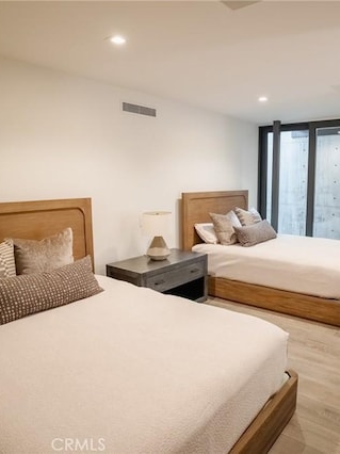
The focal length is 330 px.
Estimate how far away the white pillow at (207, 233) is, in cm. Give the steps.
Endpoints: (194, 224), (217, 243)
True size ≈ 39.4 cm
Size in the image = √((217 - 194)² + (243 - 224)²) = 30 px
Distance = focal length · true size / size in the image = 330 · 39.4 / 30 = 433.4 cm
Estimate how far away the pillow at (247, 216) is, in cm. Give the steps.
Endpoints: (237, 216), (260, 216)
True size ≈ 33.7 cm
Size in the image = 260 - 237 = 23 px
Distance = focal length · true size / size in the image = 330 · 33.7 / 23 = 483.5 cm
